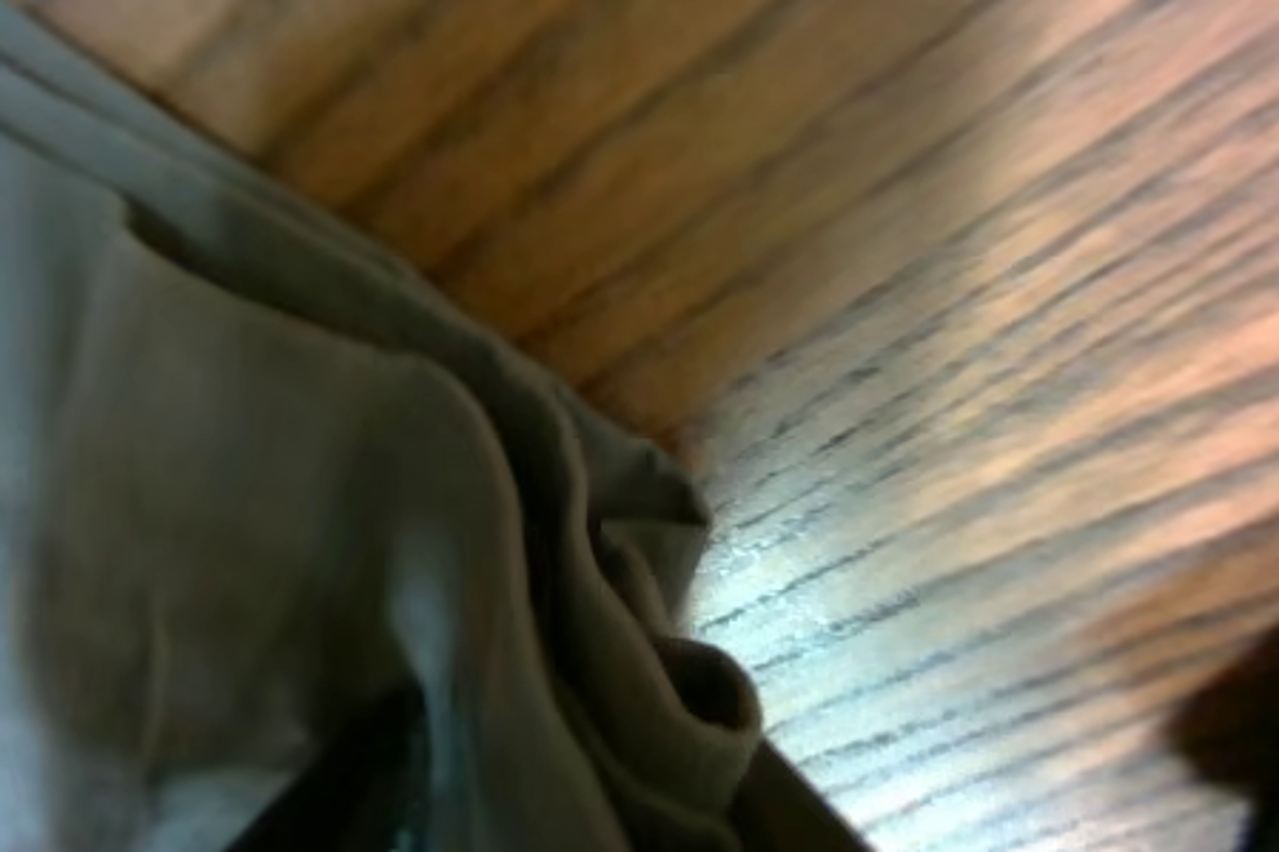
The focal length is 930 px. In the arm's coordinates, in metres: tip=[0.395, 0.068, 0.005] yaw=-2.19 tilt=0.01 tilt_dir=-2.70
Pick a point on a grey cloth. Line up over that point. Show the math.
Grey cloth: pixel (115, 488)
Spot straight below the gripper: (544, 674)
Error right in the image: about -0.043 m
Error up in the image: about 0.024 m
Image right, in the arm's axes = (cos(yaw), sin(yaw)) = (cos(-2.19), sin(-2.19)) = (-0.580, -0.814)
Image up, in the arm's axes = (-sin(yaw), cos(yaw)) = (0.814, -0.580)
Move = error right * image right + error up * image up = -0.043 * (-0.580, -0.814) + 0.024 * (0.814, -0.580) = (0.044, 0.021) m
New position = tip + move = (0.395, 0.068) + (0.044, 0.021) = (0.439, 0.089) m
Length of the move = sqrt(0.044^2 + 0.021^2) = 0.049 m
Lined up already (within 0.02 m)? 0.049 >= 0.02, so no
